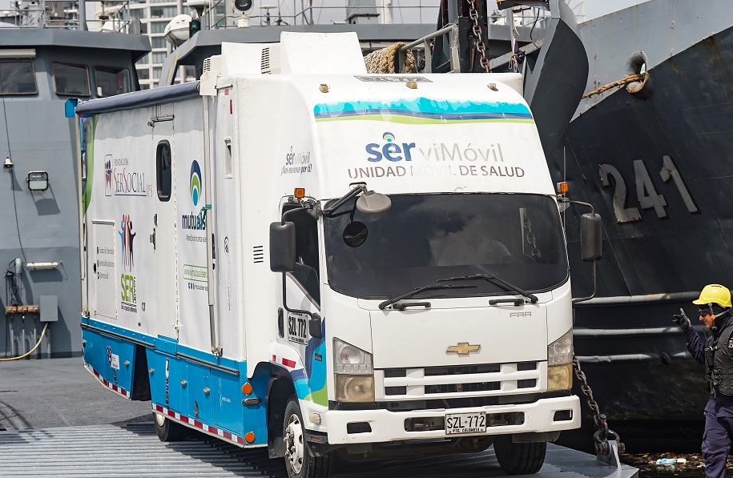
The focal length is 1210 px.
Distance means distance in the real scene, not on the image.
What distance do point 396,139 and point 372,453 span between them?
7.44 ft

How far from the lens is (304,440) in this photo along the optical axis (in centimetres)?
869

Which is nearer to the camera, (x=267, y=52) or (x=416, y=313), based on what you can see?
(x=416, y=313)

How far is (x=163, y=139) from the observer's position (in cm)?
1081

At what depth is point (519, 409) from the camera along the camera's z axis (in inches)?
334

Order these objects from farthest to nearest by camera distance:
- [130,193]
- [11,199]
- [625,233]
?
[11,199] > [625,233] > [130,193]

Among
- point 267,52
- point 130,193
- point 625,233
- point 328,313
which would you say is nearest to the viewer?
point 328,313

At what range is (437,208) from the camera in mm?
8687

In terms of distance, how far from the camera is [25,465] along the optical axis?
33.3 feet

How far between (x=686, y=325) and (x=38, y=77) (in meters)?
14.2

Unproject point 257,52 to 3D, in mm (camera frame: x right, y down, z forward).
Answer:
(-889, -1523, 9891)

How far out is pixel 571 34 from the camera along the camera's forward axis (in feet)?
42.7

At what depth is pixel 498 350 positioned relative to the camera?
847cm

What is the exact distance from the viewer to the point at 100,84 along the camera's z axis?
20885mm

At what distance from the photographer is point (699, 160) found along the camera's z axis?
13.1 metres

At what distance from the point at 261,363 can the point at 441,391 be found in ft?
5.23

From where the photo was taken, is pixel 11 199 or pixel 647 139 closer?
pixel 647 139

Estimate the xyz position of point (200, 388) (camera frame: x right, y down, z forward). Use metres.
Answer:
(-1.39, 1.26, 10.20)

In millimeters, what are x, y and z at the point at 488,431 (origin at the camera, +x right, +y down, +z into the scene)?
(847, 1344, 8395)

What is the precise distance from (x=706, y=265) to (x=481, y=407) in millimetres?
6047

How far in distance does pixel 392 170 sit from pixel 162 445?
4101mm

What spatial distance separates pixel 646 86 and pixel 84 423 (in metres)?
6.98
